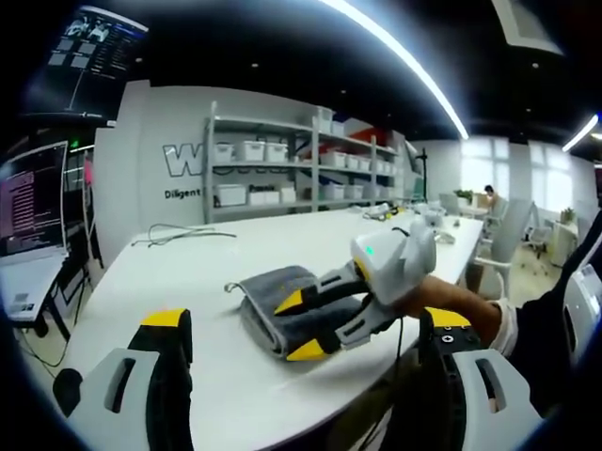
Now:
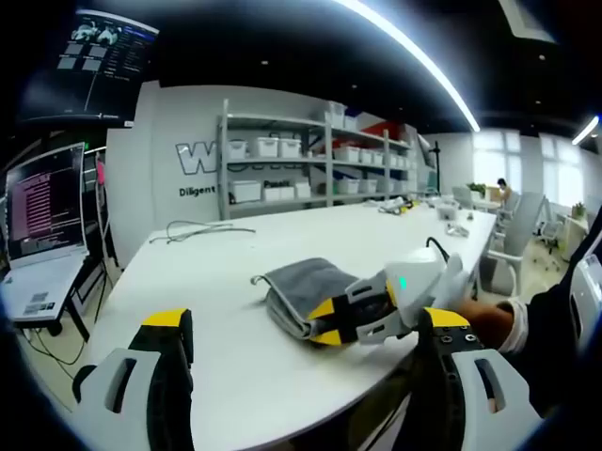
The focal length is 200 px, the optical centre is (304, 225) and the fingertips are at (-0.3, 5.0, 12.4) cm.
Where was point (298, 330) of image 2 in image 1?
[270, 341]
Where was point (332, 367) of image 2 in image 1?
[310, 381]
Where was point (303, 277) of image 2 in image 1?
[278, 286]
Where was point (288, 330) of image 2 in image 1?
[261, 341]
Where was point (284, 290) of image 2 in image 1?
[258, 299]
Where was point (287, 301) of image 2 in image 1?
[260, 310]
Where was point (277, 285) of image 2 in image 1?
[251, 293]
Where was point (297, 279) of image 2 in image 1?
[272, 288]
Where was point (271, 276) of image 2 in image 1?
[246, 284]
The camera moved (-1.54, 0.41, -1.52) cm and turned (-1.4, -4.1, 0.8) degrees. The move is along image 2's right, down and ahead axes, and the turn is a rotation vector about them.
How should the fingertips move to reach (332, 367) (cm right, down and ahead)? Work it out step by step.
In image 1: (310, 381)
Lens distortion: too large to triangulate
Estimated depth ≈ 21.2 cm
Right of the camera ≈ 3.6 cm
Down from the camera ≈ 18.7 cm
Offset = (right, down, depth) - fingertips = (3.6, 18.7, 21.2) - (-0.3, 5.0, 12.4) = (3.9, 13.7, 8.8) cm
Is that point where the fingertips would close? no
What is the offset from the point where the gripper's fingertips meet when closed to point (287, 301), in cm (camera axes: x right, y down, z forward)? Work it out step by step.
In image 1: (260, 310)
Lens distortion: too large to triangulate
Estimated depth ≈ 30.2 cm
Right of the camera ≈ -2.8 cm
Down from the camera ≈ 12.1 cm
Offset = (right, down, depth) - fingertips = (-2.8, 12.1, 30.2) - (-0.3, 5.0, 12.4) = (-2.5, 7.1, 17.8) cm
Is that point where the fingertips would close? no
